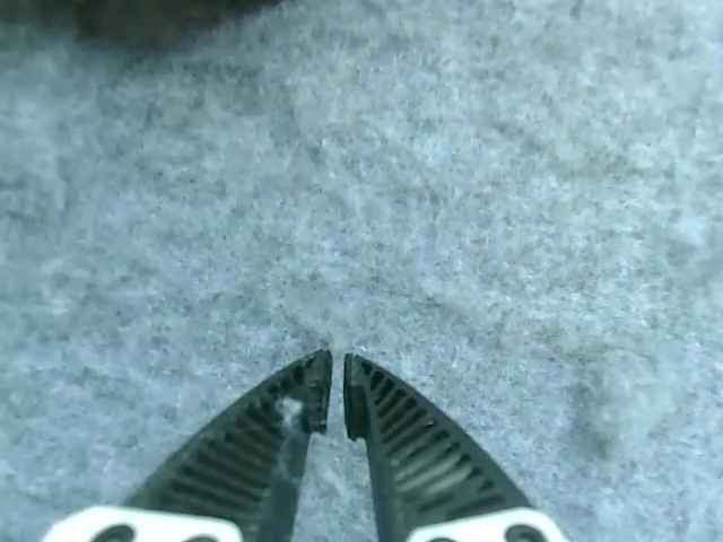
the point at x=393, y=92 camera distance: 14 cm
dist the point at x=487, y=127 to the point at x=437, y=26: 3 cm
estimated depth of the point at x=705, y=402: 14 cm
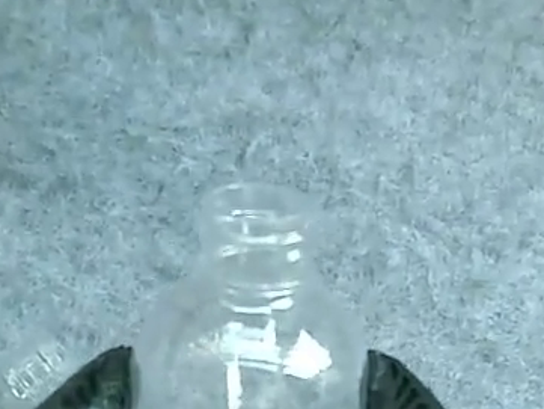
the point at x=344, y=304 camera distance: 22 cm
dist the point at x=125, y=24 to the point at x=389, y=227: 11 cm
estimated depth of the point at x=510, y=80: 24 cm
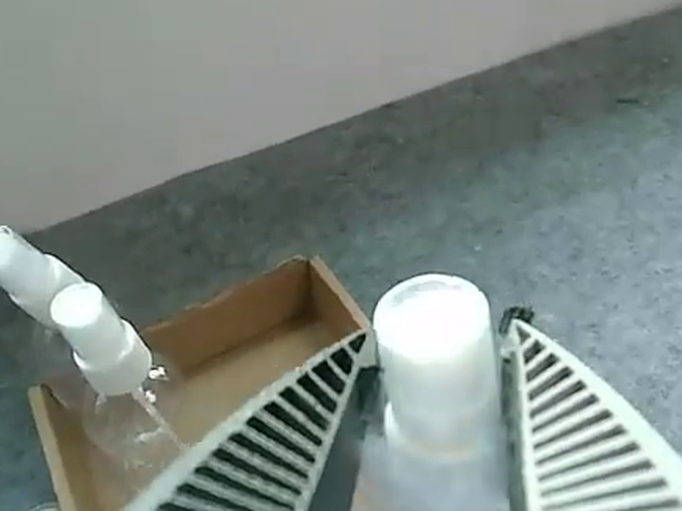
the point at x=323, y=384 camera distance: 12 cm
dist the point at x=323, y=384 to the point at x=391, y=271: 32 cm
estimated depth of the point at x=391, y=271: 43 cm
